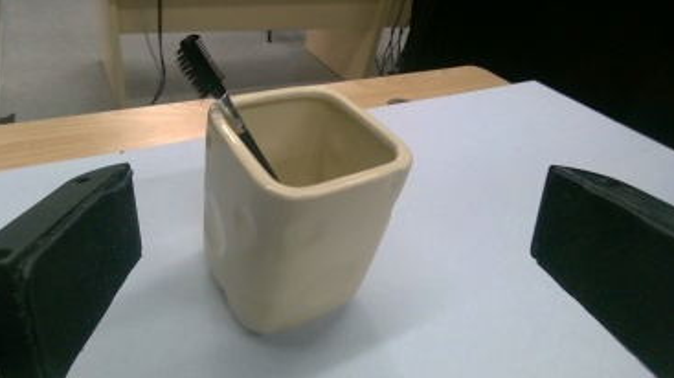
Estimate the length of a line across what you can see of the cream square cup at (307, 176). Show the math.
True size ≈ 12.8 cm
Endpoints: (307, 88), (307, 320)
Apparent size = 320 − 88 = 232 px
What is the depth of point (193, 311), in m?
0.225
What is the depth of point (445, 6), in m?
1.409
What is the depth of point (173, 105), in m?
0.434
